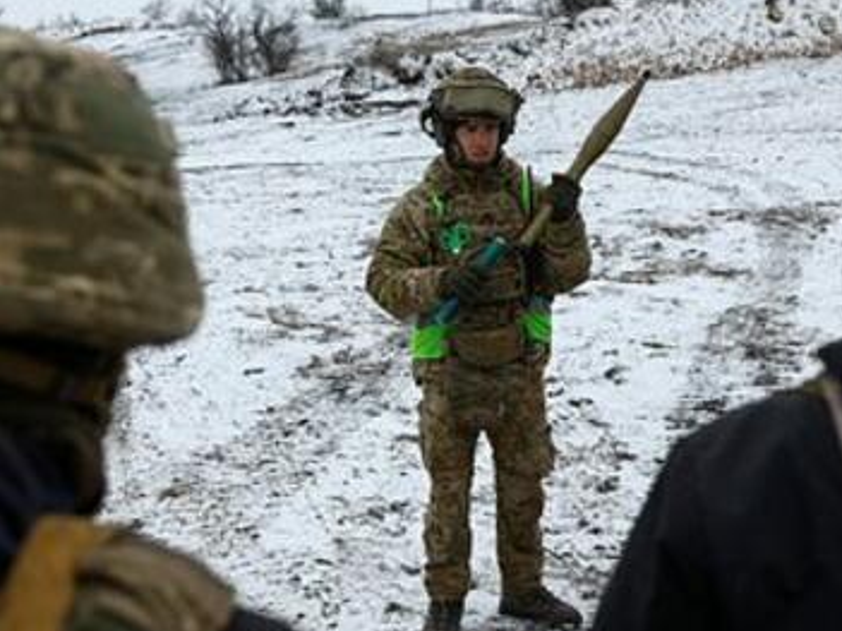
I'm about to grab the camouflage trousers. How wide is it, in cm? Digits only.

40

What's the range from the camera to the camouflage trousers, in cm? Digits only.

435

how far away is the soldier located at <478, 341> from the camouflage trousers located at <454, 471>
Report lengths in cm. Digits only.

43

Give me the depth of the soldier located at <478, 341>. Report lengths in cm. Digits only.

428

